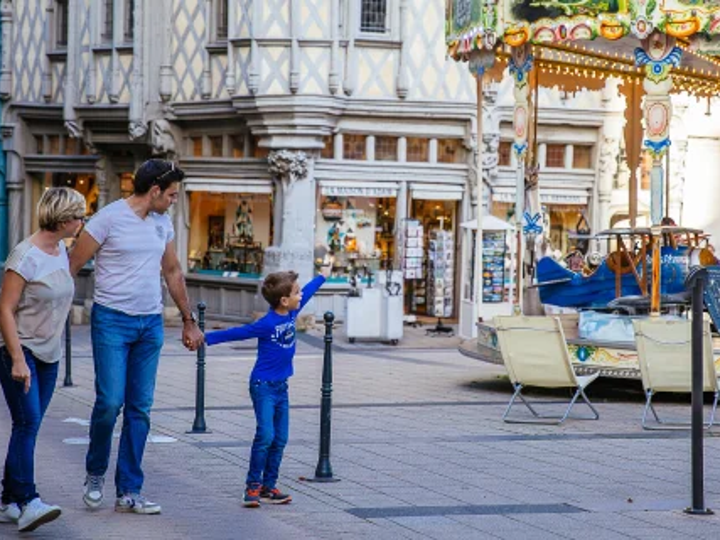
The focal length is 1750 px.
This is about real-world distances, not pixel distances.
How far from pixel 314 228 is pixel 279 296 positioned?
20144mm

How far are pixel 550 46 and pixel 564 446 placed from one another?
9.15 metres

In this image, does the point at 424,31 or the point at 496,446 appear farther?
the point at 424,31

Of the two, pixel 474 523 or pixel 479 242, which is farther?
pixel 479 242

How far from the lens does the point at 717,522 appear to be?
9.98 metres

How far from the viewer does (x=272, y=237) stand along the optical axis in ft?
102

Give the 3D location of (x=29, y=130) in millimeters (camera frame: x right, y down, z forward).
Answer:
(-6977, -2938, 37214)

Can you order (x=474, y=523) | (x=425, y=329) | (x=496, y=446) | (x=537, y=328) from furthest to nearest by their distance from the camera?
(x=425, y=329), (x=537, y=328), (x=496, y=446), (x=474, y=523)

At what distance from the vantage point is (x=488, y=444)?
13573 millimetres

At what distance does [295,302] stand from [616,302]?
9.35 metres

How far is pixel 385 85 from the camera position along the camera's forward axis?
30327 millimetres

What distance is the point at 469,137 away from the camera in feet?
101

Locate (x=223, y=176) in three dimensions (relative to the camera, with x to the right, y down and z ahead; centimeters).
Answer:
(-248, -170, 3190)

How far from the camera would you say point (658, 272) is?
1880cm

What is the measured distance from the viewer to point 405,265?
1209 inches

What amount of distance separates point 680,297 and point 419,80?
12.5 metres

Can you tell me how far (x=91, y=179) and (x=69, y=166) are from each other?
52cm

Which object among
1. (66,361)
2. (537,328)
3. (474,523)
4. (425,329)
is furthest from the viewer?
(425,329)

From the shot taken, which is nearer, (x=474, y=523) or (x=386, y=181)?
(x=474, y=523)

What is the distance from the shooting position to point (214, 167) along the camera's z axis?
32059 mm

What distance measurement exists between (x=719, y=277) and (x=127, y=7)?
2460 cm

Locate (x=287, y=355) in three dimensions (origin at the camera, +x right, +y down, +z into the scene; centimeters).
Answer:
(-43, 50, 1041)

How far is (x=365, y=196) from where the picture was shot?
30.9 meters
